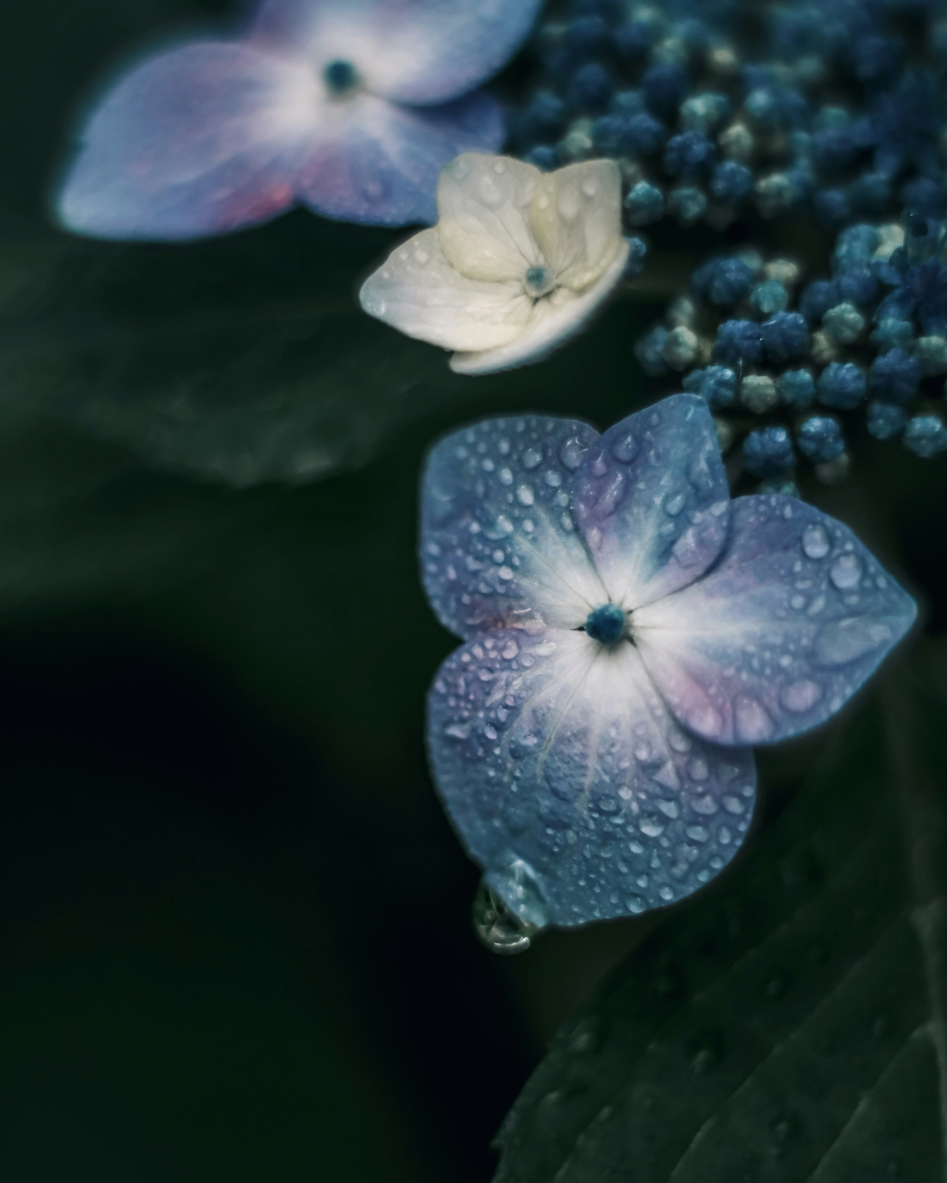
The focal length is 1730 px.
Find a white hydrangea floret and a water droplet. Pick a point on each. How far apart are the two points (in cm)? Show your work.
White hydrangea floret: at (504, 262), depth ≈ 14.1 cm
Water droplet: at (849, 640), depth ≈ 12.2 cm
Gap in the image plane ≈ 3.8 cm
Depth gap = 14.1 - 12.2 = 1.9 cm
Total distance = √(gap in the image plane² + depth gap²) = √(3.8² + 1.9²) = 4.2 cm
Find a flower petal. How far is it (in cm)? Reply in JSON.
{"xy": [579, 778], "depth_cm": 12.8}
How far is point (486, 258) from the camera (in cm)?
14.0
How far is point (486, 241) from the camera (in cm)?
14.0
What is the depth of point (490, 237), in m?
0.140
